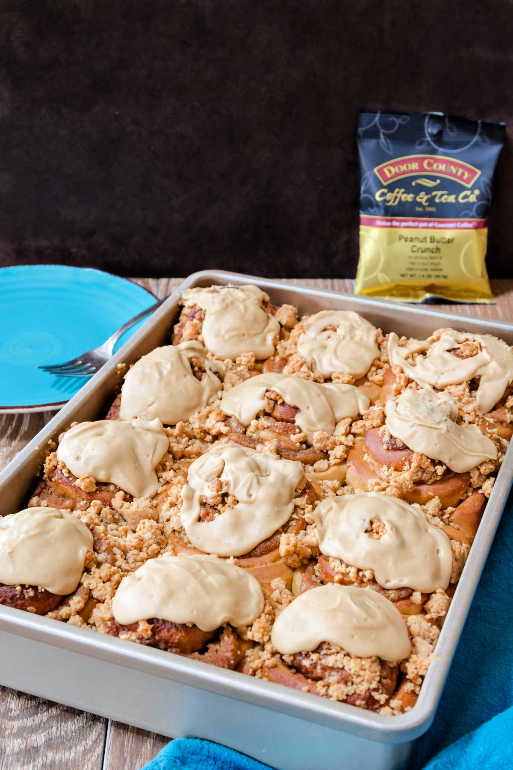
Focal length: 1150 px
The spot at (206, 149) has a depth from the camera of 89.1 centimeters.
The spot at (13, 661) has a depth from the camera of 60.1 centimeters.
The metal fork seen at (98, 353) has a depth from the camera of 82.2 centimeters.
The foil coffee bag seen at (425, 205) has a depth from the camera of 89.0 centimeters.
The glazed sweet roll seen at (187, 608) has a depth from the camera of 58.9 centimeters.
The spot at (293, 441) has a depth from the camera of 69.4 centimeters.
